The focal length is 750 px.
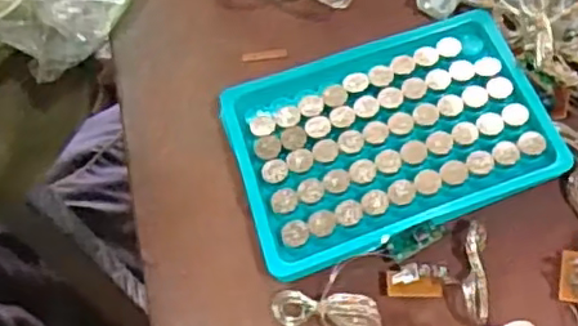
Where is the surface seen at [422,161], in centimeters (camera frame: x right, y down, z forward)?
(5.7, -0.1, 31.3)

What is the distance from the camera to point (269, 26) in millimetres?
387

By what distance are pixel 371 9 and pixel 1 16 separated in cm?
17.5

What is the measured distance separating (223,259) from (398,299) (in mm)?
78

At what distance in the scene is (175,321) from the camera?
1.037 ft

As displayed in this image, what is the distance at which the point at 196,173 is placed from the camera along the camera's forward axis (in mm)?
350

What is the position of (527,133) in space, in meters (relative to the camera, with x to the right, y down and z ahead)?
(0.100, -0.012, 0.306)

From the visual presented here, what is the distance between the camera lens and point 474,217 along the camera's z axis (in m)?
0.309

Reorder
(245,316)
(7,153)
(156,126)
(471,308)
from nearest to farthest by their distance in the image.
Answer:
(471,308)
(245,316)
(156,126)
(7,153)

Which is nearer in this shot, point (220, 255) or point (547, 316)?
point (547, 316)

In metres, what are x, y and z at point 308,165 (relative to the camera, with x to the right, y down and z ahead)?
(0.009, 0.001, 0.324)

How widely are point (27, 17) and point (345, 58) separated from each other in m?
0.152

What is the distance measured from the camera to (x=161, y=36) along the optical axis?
397 millimetres

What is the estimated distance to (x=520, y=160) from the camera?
30.3 centimetres

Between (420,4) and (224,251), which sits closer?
(224,251)

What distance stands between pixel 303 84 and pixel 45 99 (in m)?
0.197

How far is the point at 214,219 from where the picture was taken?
0.338m

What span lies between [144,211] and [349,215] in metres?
0.097

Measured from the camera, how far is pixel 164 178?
35.1 centimetres

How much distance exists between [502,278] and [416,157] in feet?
0.200

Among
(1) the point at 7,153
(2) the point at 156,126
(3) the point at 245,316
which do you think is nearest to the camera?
(3) the point at 245,316

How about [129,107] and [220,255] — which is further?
[129,107]

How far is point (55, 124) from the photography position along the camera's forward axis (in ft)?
1.598
